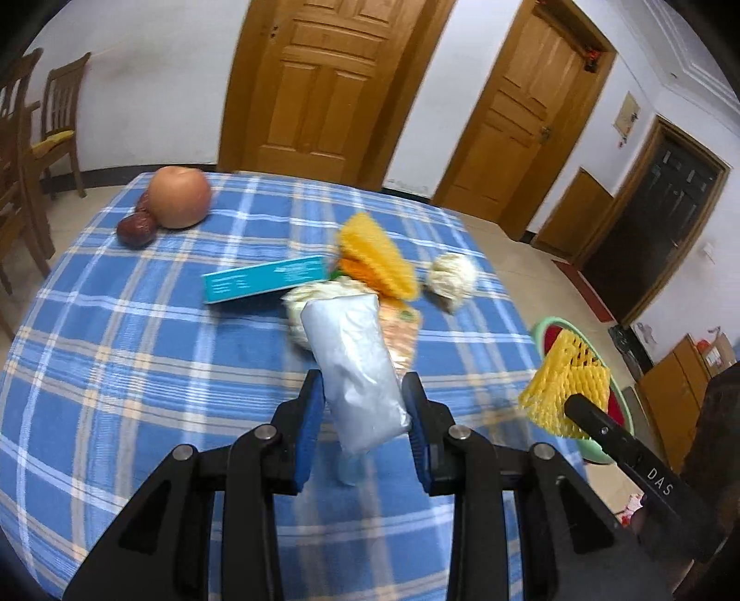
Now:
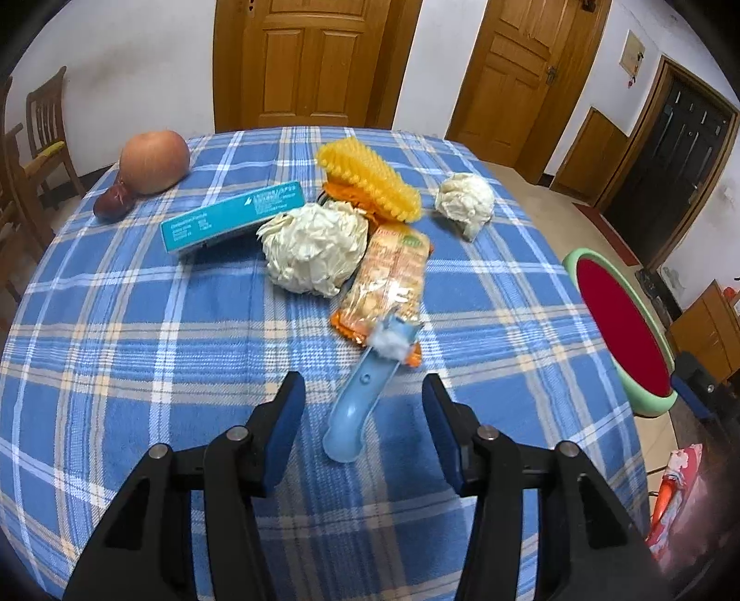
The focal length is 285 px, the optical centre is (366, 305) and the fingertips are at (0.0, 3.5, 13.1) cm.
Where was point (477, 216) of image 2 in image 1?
[462, 294]
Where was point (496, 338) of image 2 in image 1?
[467, 398]
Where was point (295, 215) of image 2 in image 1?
[319, 289]
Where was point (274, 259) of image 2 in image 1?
[301, 324]
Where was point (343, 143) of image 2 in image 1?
[360, 222]
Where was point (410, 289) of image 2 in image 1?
[406, 358]
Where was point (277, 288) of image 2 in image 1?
[296, 345]
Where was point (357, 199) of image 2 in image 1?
[367, 277]
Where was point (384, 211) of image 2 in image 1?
[387, 289]
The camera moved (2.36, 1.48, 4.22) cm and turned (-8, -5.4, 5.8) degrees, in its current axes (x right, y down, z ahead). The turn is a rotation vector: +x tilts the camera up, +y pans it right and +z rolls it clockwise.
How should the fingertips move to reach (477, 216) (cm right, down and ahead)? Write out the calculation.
Match in image 1: (462, 294)
Lens distortion: too large to triangulate
Estimated depth ≈ 21.1 cm
Right of the camera ≈ 9.0 cm
Down from the camera ≈ -7.3 cm
From the fingertips = (right, down, depth) - fingertips = (9.0, -7.3, 21.1) - (0.0, 3.5, 13.1) = (9.0, -10.8, 8.0) cm
Is that point where the fingertips would close? no
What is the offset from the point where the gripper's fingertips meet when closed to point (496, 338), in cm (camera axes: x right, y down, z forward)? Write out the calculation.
Match in image 1: (467, 398)
Lens distortion: small
With the camera's turn undone = (467, 398) rotated by (8, 5.4, -5.8) degrees = (502, 346)
Shift in y = 346 - 338 = 8 px, too small to triangulate
Estimated depth ≈ 17.2 cm
Right of the camera ≈ 8.5 cm
Down from the camera ≈ 2.2 cm
From the fingertips = (right, down, depth) - fingertips = (8.5, 2.2, 17.2) - (0.0, 3.5, 13.1) = (8.5, -1.3, 4.1) cm
Is that point where the fingertips would close? no
